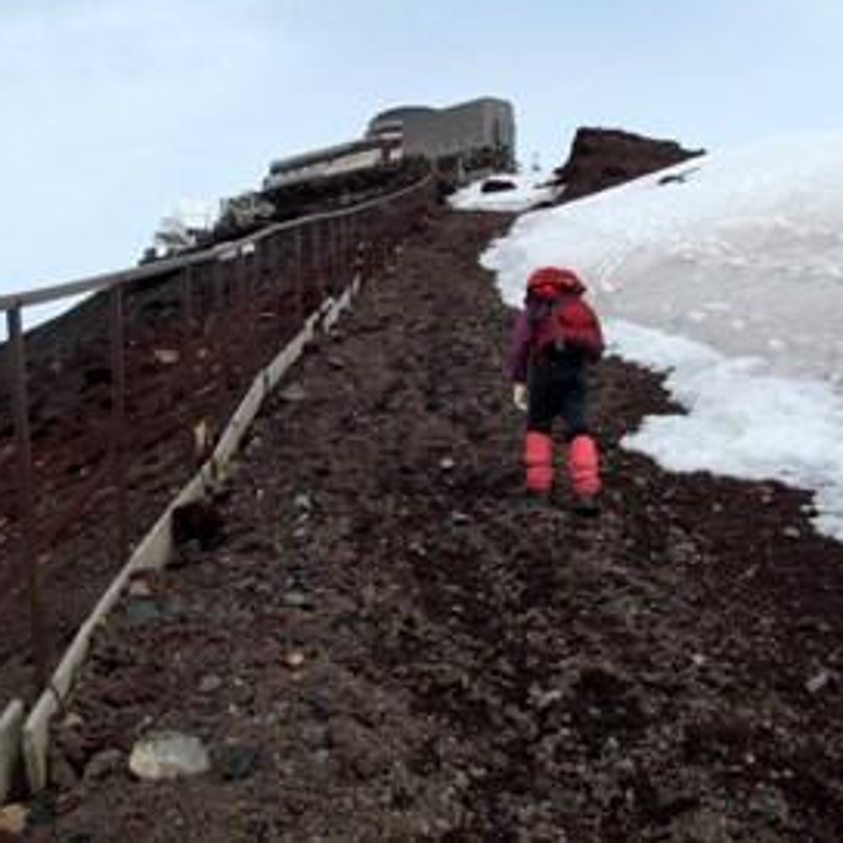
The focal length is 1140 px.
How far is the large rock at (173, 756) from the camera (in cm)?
452.0
